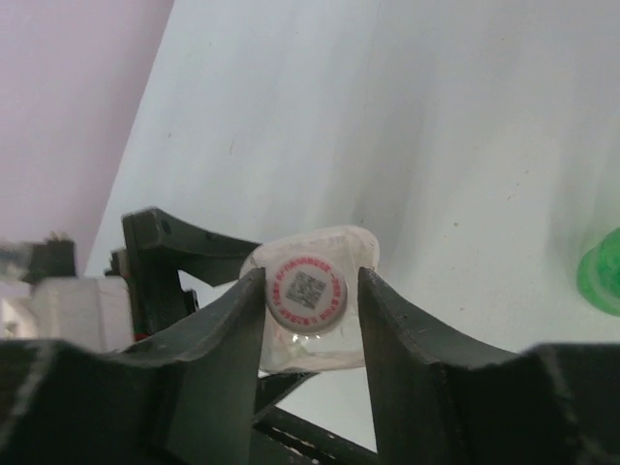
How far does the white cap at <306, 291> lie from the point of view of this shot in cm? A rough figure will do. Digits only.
14

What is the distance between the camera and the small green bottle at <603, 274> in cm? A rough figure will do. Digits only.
26

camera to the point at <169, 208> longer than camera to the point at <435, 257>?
yes

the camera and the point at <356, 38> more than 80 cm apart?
no

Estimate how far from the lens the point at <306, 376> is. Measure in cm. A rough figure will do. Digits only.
22

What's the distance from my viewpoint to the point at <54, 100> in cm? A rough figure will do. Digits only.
61

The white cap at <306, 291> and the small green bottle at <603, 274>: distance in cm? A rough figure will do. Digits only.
23

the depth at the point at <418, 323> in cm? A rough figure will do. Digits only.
9

